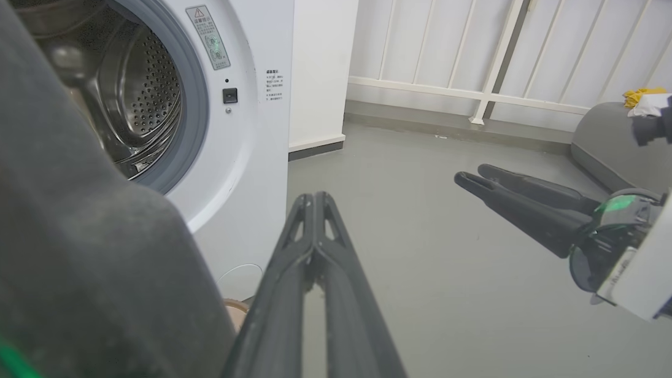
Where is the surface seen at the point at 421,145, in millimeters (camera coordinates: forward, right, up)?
(1550, 434, 223)

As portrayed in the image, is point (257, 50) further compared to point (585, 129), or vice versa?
point (585, 129)

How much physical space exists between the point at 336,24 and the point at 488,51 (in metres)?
0.79

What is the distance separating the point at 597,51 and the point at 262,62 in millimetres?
1650

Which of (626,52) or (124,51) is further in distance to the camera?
(626,52)

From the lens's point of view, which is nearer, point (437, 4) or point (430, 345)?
point (430, 345)

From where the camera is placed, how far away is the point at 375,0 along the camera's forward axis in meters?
1.46

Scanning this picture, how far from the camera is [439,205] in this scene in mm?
1111

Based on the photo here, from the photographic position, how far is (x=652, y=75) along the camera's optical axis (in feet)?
4.39

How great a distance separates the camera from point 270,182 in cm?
55.3

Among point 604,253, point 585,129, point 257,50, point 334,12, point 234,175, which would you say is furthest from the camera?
point 585,129

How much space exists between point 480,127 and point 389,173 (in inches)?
25.38

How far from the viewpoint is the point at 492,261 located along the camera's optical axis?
2.974ft

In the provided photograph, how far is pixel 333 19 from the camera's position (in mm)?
1114

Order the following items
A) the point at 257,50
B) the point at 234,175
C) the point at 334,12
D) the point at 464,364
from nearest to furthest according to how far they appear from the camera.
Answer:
the point at 257,50
the point at 234,175
the point at 464,364
the point at 334,12

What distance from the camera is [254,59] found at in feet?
1.39

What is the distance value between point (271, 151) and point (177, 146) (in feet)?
0.49

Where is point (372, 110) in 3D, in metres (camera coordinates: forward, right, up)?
(1.844, 0.219, 0.477)

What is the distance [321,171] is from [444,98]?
2.881ft

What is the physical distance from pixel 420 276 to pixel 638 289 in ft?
2.30

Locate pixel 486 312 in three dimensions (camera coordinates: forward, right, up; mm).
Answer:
(750, 368, -303)

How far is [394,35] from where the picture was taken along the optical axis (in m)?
1.52

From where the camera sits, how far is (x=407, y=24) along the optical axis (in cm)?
147.3
